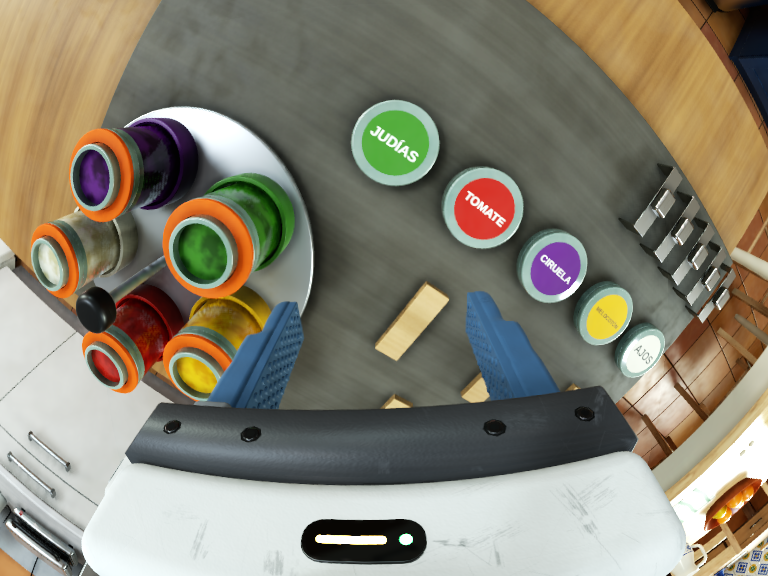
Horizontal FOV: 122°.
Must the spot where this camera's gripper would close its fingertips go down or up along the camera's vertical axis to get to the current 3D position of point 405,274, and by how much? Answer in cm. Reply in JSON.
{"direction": "up", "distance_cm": 2.3}

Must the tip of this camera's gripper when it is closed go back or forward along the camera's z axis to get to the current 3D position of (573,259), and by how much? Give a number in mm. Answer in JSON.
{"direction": "forward", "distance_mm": 89}

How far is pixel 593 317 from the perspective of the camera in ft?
0.89

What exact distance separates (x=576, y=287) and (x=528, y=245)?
0.183ft

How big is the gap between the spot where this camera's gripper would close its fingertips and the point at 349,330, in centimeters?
13.6

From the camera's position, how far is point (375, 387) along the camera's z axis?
31.9cm

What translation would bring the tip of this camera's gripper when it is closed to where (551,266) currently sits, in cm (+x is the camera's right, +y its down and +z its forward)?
(12.8, -2.9, 9.2)

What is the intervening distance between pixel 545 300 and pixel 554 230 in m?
0.06

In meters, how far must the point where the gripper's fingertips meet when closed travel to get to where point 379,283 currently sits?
0.12

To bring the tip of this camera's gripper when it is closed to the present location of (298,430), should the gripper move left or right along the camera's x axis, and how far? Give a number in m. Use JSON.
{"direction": "left", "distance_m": 0.017}

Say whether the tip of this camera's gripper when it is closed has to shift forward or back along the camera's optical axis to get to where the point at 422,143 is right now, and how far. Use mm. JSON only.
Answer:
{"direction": "forward", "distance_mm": 59}

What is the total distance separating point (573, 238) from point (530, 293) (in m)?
0.05

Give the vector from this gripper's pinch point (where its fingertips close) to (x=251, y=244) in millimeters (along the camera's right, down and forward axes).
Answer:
(-68, -35, 15)

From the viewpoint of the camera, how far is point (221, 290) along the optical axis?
0.19m

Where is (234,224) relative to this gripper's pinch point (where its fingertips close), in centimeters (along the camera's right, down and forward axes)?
(-7.6, -4.5, 0.9)

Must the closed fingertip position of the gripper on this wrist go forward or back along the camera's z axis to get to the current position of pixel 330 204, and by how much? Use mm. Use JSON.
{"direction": "forward", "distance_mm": 90}

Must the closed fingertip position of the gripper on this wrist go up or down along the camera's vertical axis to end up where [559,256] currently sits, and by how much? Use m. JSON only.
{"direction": "up", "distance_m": 0.037}

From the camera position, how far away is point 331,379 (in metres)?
0.32

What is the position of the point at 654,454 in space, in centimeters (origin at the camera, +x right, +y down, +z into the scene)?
(178.0, 109.6, 173.3)

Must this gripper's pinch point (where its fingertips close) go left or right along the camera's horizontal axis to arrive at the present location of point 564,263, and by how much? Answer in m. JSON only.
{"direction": "right", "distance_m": 0.139}
